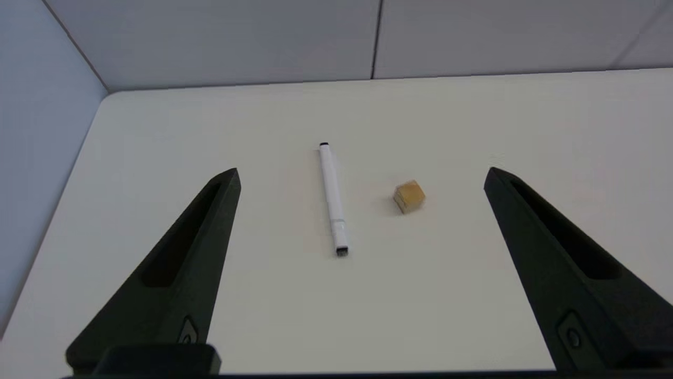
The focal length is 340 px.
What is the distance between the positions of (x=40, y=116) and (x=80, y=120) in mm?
63

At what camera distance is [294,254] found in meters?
0.373

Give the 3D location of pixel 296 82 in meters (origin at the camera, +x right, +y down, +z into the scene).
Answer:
(-0.071, -0.173, 0.528)

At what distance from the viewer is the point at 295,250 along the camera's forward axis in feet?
1.231

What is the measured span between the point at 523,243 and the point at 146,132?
0.501 m

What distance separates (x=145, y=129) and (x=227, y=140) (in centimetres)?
12.1

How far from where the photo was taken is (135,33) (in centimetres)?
44.4

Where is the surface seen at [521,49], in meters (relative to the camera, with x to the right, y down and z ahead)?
(0.274, -0.220, 0.511)

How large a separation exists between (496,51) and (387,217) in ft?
1.059

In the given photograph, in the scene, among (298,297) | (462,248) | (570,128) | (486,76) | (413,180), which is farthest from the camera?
(486,76)

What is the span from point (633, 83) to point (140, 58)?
2.471ft

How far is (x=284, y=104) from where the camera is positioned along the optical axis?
50.0cm

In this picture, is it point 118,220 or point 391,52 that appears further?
point 391,52

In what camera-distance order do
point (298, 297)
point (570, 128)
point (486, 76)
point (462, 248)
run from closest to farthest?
point (298, 297)
point (462, 248)
point (570, 128)
point (486, 76)

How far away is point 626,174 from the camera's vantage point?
1.438ft

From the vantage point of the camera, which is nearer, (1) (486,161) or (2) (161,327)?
(2) (161,327)

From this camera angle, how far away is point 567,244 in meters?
0.087

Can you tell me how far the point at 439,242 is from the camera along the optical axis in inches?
15.08

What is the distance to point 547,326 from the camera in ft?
0.288

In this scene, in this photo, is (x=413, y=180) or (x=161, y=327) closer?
(x=161, y=327)

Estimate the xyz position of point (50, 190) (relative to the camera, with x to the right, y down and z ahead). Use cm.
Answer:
(-34.7, -0.5, 40.0)

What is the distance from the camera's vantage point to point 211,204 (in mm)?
102
